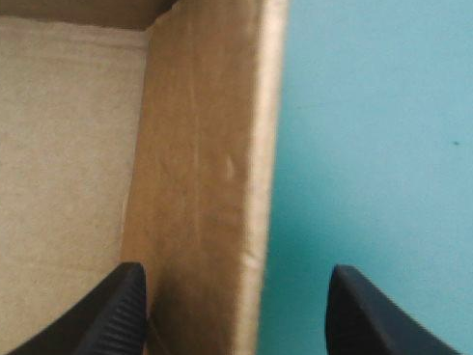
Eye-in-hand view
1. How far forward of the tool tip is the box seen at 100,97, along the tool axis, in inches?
About 3.0 in.
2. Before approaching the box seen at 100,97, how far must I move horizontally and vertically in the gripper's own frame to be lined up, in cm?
Left: 5.1 cm and up: 3.6 cm.
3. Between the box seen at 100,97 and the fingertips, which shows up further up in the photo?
The box seen at 100,97.
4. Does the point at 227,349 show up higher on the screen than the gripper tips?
No.
